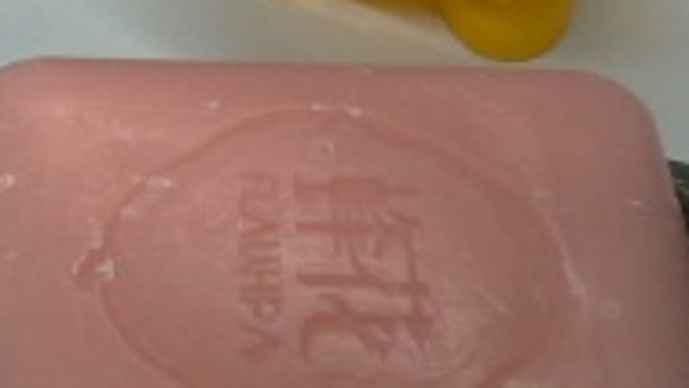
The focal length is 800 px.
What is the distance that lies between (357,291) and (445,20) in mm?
146

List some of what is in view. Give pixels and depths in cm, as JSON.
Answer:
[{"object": "pink rectangular soap bar", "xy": [317, 316], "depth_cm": 7.2}]

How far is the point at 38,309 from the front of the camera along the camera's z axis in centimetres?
6.9

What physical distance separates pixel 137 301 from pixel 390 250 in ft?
0.078

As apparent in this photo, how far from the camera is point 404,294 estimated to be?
7.4cm

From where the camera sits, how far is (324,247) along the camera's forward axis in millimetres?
75

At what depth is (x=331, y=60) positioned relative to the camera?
0.668 feet

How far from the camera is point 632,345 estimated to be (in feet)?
0.251

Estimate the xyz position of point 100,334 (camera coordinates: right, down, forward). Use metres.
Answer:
(-0.022, 0.013, 0.069)

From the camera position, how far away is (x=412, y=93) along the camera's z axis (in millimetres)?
85

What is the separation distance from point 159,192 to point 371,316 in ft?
0.076

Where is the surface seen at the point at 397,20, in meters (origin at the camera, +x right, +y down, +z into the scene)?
(0.013, -0.045, 0.209)

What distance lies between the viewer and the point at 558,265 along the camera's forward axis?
0.259 ft

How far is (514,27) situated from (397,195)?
126 millimetres

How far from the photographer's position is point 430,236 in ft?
0.253
